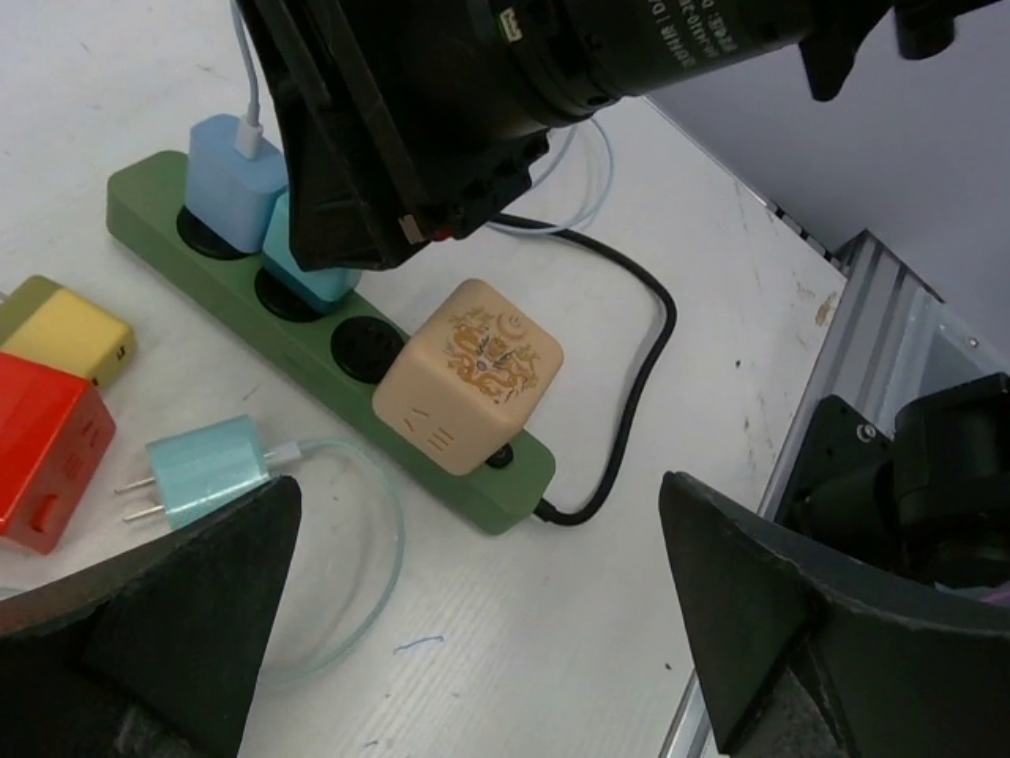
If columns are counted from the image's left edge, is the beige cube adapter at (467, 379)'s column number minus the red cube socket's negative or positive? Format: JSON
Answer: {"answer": "positive"}
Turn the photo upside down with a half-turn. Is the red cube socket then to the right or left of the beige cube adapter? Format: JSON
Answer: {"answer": "right"}
